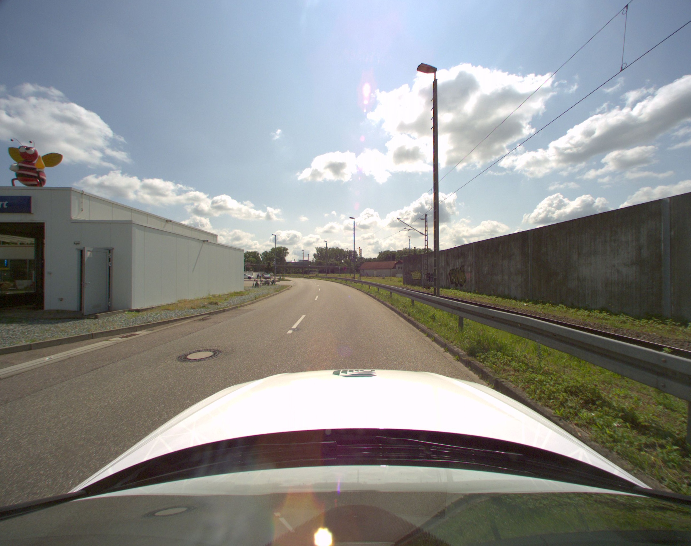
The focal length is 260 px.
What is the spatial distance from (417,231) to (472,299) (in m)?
12.3

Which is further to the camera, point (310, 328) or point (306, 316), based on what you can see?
point (306, 316)

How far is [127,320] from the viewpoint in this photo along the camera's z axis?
822cm

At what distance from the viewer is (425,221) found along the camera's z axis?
2700 centimetres

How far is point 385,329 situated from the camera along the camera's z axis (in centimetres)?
676

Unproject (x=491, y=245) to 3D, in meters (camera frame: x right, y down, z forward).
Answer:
(9.98, -1.77, 18.20)

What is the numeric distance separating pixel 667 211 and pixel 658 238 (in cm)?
88

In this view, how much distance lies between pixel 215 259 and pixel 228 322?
9.01m

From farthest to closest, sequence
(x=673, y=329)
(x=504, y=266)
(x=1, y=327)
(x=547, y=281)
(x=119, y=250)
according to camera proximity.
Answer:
(x=504, y=266) → (x=547, y=281) → (x=119, y=250) → (x=673, y=329) → (x=1, y=327)

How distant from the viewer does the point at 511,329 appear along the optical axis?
4039 mm

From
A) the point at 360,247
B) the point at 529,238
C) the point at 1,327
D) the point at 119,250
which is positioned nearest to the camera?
the point at 1,327

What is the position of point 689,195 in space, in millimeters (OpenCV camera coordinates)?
(10429, -2300, 7953)

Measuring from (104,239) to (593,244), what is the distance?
19340 millimetres

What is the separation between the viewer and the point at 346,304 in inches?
506

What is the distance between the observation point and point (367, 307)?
11.6 meters

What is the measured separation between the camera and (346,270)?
39370 millimetres

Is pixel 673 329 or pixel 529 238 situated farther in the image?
pixel 529 238

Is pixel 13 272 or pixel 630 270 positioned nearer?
pixel 630 270

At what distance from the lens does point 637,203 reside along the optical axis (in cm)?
929

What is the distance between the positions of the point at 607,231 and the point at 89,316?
62.8 feet

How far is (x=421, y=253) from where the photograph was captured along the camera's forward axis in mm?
32699

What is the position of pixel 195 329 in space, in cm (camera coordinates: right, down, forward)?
(-451, 165, 752)

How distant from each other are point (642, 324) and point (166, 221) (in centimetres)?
2115
